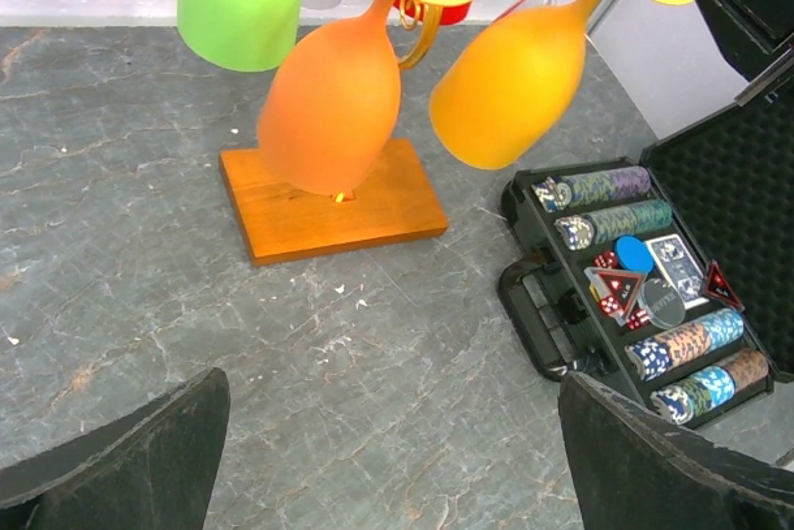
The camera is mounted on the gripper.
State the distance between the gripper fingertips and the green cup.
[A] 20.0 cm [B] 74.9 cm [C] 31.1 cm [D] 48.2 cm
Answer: [C]
